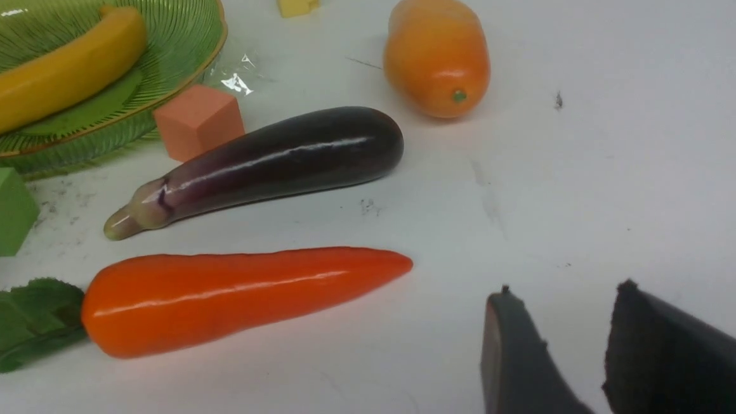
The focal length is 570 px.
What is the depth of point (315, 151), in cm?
30.9
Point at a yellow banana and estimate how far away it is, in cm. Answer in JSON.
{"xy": [43, 86], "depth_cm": 36.7}
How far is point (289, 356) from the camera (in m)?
0.257
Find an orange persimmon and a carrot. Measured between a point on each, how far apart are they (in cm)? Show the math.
Orange persimmon: at (435, 51), depth: about 33.6 cm
Carrot: at (170, 302), depth: about 24.7 cm
Offset in the image plane: about 18.2 cm
Depth offset = 33.6 - 24.7 = 8.9 cm
Distance = sqrt(offset in the image plane^2 + depth offset^2) = sqrt(18.2^2 + 8.9^2) = 20.3 cm
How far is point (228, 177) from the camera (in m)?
0.306
